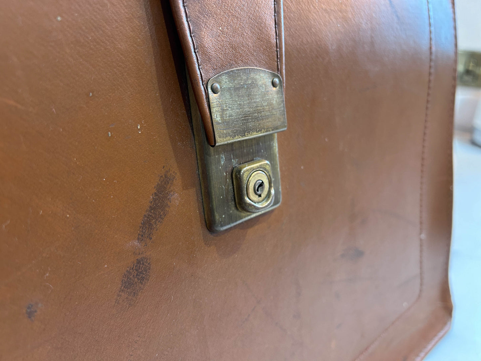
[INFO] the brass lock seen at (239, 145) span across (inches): 1.3
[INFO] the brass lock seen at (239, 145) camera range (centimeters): 18.5
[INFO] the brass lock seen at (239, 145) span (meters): 0.066
